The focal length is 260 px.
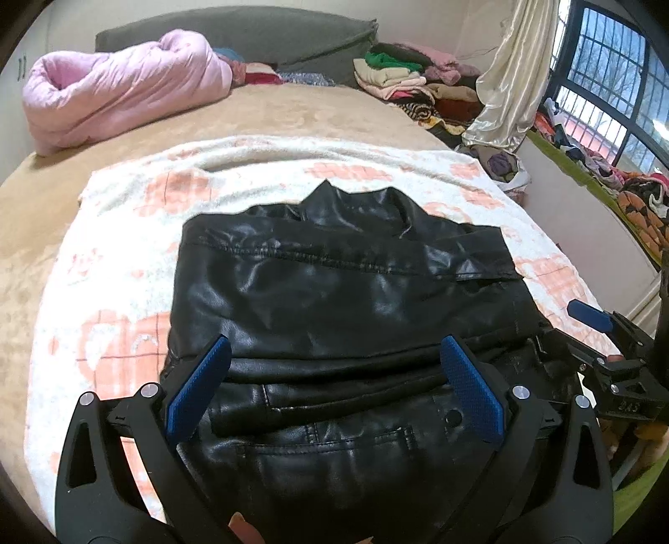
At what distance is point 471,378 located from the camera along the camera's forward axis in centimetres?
7.8

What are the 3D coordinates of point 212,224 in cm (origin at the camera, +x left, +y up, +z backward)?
(12.6, 4.3, -24.3)

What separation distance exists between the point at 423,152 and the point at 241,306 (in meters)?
0.694

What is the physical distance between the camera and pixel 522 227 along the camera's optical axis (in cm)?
49.4

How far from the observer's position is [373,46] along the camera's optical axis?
1.276 metres

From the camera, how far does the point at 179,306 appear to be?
18.0 cm

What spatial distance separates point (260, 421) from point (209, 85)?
1.039 m

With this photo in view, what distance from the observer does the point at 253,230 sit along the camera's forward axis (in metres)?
0.244

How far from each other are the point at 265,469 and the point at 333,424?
0.063 m

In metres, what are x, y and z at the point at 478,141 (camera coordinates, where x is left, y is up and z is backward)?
(-1.007, 0.870, -1.429)

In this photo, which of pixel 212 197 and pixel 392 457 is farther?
pixel 212 197

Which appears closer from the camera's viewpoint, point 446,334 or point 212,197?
point 446,334

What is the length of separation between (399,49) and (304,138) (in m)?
1.385

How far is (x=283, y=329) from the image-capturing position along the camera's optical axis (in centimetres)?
18.6

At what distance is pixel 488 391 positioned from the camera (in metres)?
0.067

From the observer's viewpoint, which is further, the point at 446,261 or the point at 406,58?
the point at 406,58

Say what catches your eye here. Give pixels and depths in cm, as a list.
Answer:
- black leather jacket (335, 301): 22.0 cm
- white-and-orange fleece blanket (126, 260): 23.2 cm

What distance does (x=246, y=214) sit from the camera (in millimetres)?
287
